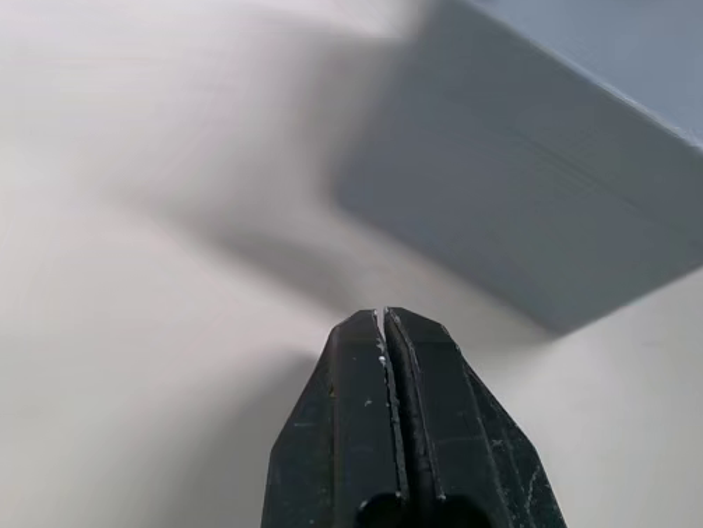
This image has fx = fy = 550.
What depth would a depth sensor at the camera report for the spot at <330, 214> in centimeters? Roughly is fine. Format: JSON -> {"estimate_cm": 12}
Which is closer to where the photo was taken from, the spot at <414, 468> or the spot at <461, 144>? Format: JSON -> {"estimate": "spot at <414, 468>"}
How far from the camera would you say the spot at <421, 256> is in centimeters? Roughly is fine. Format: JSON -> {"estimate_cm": 12}
